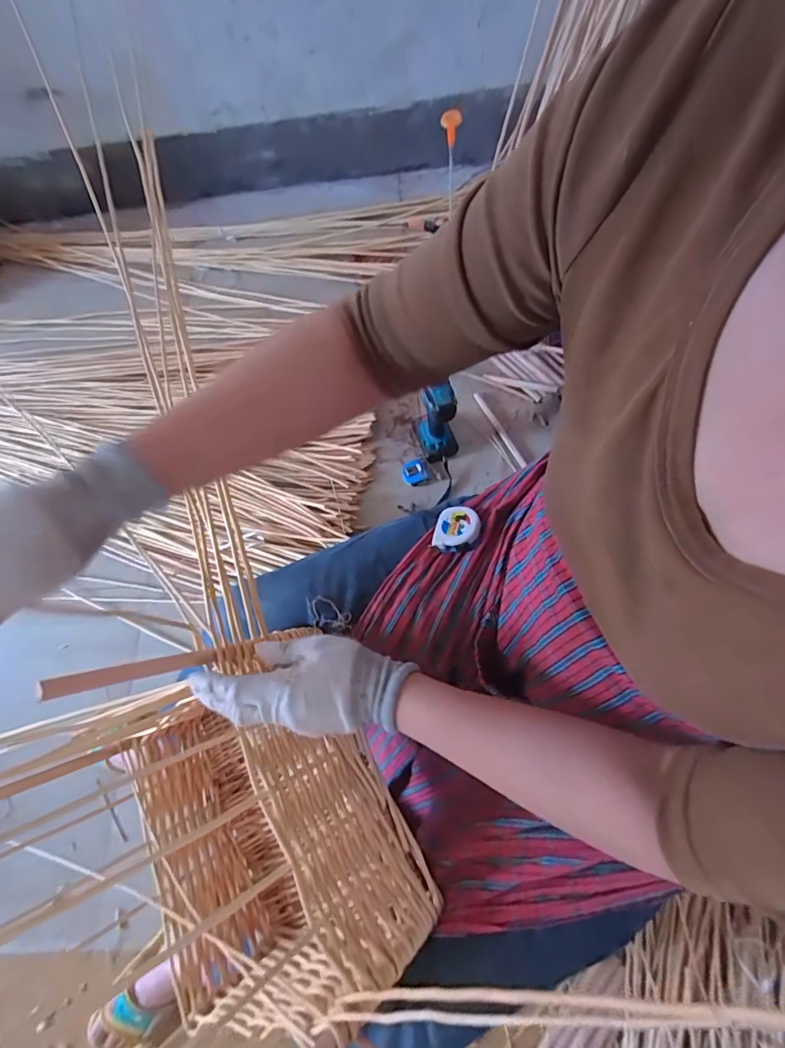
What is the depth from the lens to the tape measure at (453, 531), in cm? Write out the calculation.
Opposite edges: (434, 529), (481, 529)
Real size across the line of sight ≈ 5.5 cm
Size in the image = 481 − 434 = 47 px
Focal length ≈ 460 px
Depth = focal length × real size / size in the image = 460 × 5.5 / 47 = 53.8 cm
